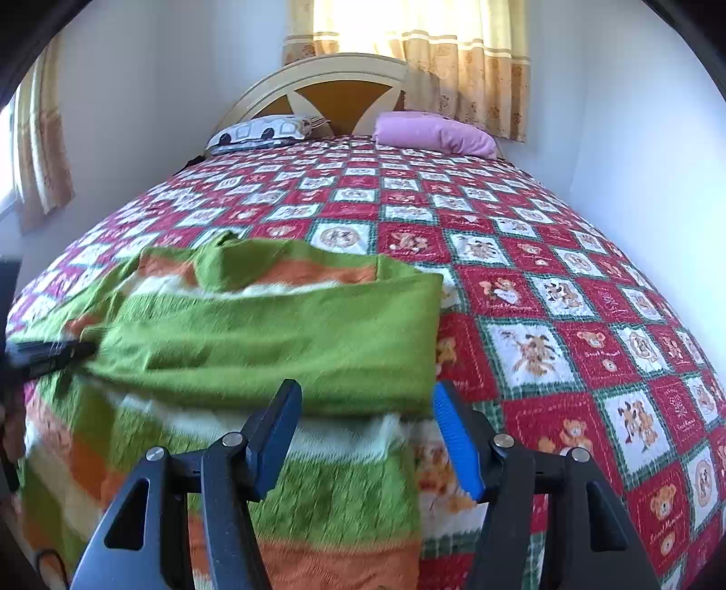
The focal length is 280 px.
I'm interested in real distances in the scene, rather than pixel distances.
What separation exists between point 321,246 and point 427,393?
9.18 inches

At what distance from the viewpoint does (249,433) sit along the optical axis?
0.076 m

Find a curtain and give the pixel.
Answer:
[431,45]

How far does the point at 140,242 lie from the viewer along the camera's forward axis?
36.2 cm

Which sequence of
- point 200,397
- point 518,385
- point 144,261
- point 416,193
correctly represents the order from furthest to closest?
point 416,193 → point 144,261 → point 518,385 → point 200,397

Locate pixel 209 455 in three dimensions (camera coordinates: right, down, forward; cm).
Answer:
(-4.4, 4.0, 6.2)

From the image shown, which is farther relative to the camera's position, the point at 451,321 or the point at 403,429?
the point at 451,321

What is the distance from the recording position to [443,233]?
37.1 centimetres

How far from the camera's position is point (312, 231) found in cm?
35.8

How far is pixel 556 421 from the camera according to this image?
150 millimetres

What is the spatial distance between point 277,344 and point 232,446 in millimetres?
124

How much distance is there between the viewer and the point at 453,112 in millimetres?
1198

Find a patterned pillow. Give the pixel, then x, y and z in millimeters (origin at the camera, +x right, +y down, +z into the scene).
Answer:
[263, 129], at (-499, -895, 1081)

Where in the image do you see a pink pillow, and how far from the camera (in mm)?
(435, 134), 942 mm

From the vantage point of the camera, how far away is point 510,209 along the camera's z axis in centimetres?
49.1

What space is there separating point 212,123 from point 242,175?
1.232 m

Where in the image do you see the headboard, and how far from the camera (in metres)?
[336, 86], 1.173 metres

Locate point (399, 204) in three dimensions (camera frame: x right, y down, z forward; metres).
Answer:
(0.057, -0.187, 0.453)

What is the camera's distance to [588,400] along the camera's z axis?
160 millimetres

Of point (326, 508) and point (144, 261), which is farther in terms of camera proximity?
point (144, 261)

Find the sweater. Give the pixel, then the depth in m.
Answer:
[254,345], 0.183 m

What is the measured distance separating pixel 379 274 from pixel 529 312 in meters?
0.158
